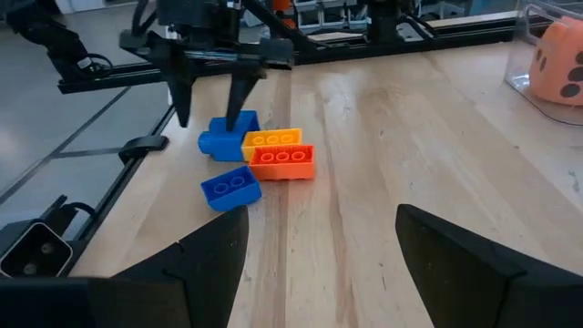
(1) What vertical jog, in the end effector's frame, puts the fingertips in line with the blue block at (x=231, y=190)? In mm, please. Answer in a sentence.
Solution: Go 62 mm down.
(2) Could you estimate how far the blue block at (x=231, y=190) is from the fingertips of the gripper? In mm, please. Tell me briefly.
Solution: Around 181 mm to the blue block at (x=231, y=190).
